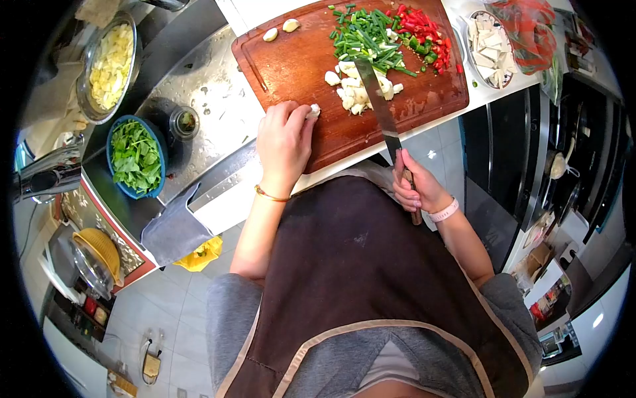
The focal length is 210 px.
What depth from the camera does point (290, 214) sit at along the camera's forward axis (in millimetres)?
356

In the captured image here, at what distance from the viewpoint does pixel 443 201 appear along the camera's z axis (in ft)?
1.04

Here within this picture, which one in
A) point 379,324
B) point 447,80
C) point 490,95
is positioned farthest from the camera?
point 490,95

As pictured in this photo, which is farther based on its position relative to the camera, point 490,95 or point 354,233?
point 490,95

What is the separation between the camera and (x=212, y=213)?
0.42 meters

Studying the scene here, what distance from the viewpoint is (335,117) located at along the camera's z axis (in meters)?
0.32

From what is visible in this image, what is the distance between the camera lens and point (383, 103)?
32.1cm

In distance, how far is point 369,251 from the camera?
0.27 meters

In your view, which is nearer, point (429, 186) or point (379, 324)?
point (379, 324)

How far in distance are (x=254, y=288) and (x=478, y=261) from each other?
14.98 inches

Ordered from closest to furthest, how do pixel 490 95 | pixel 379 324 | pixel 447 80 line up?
pixel 379 324, pixel 447 80, pixel 490 95

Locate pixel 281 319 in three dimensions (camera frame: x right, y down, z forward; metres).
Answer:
(-0.048, 0.133, 0.191)

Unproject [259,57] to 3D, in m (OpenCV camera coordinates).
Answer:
(-0.103, -0.217, 0.250)

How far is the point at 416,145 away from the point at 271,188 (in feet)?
4.41

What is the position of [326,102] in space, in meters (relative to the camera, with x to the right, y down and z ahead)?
(0.001, -0.155, 0.307)

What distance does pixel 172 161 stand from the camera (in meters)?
0.53

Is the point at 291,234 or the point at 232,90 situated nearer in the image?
the point at 291,234

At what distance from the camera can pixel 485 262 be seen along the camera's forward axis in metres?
0.28

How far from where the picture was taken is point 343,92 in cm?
29.8

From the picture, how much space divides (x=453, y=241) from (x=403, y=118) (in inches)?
9.62

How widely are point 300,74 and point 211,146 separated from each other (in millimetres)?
396

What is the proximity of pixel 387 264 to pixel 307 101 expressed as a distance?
270 mm

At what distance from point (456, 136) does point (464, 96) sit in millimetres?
1131
